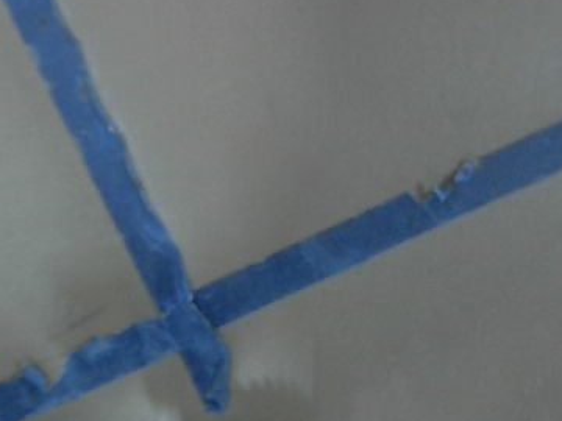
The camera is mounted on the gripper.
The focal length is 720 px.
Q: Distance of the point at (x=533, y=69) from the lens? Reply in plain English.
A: The point at (x=533, y=69) sits 15.8 cm from the camera.
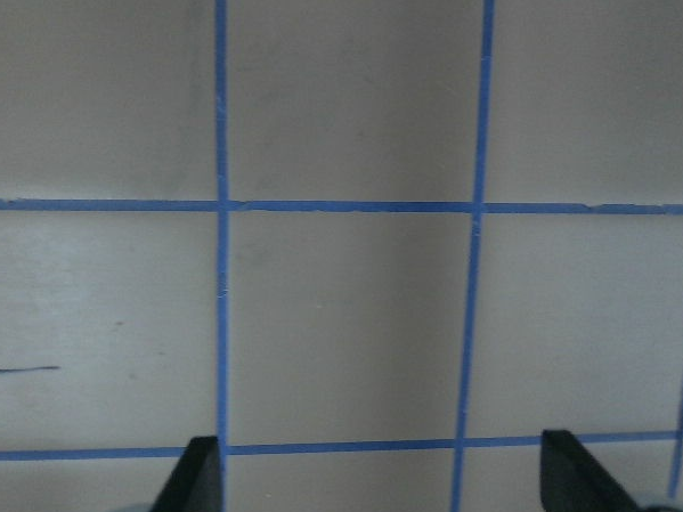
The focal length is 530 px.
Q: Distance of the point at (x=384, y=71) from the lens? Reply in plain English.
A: The point at (x=384, y=71) sits 47.6 cm from the camera.
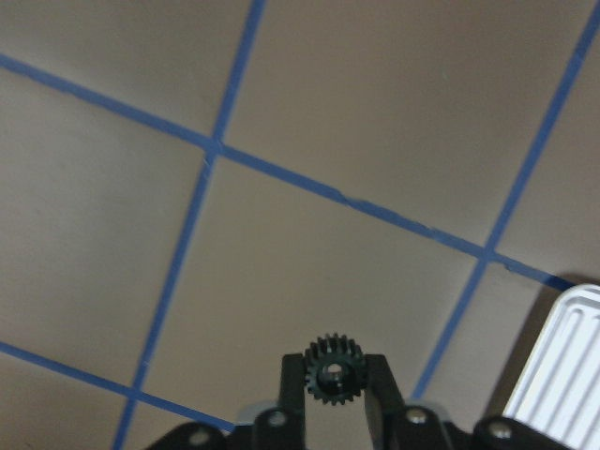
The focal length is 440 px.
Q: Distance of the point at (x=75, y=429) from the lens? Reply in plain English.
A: The point at (x=75, y=429) sits 41.2 cm from the camera.
